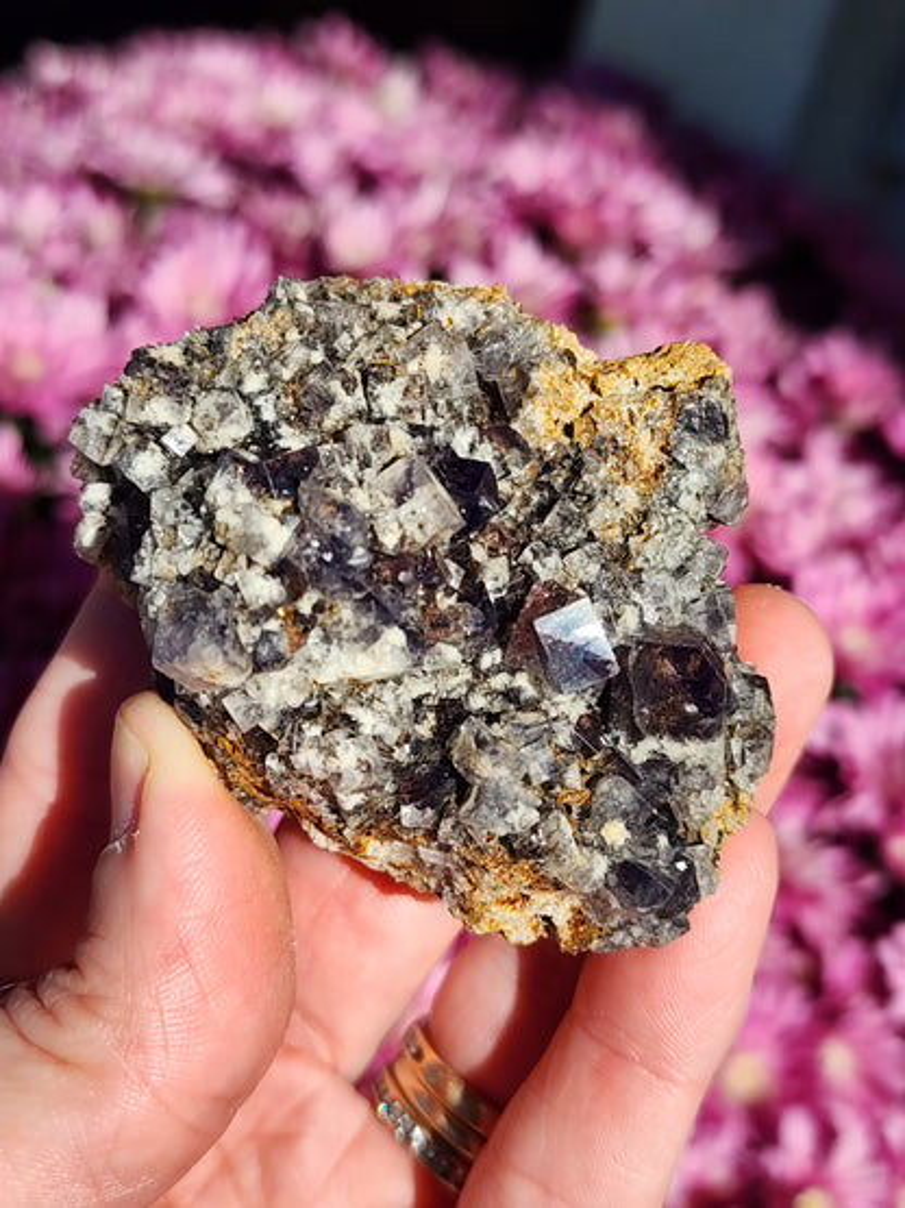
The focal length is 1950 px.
How wide is the mineral specimen seen at (x=444, y=593) from the gripper's point of view, in inches? A rough figure will do. Digits only.
3
What distance separates the mineral specimen seen at (x=444, y=593) from the camera, in inches? A rough figure will do. Digits only.
8
